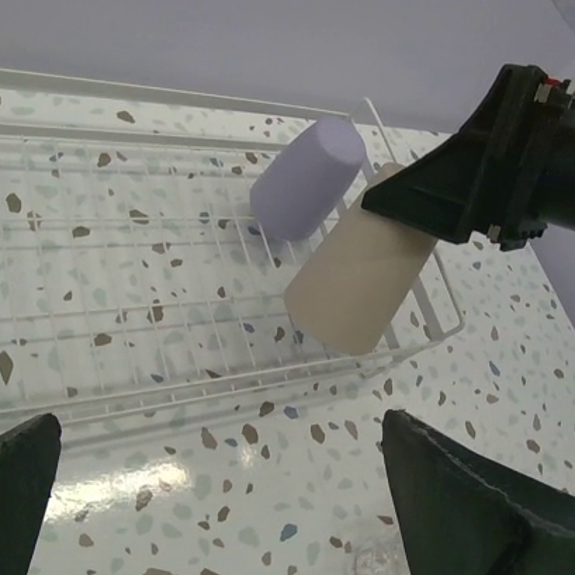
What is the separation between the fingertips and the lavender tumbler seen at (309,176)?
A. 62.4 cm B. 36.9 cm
B
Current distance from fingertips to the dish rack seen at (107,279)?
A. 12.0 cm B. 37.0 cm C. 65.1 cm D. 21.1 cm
B
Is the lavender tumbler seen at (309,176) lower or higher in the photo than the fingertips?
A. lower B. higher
B
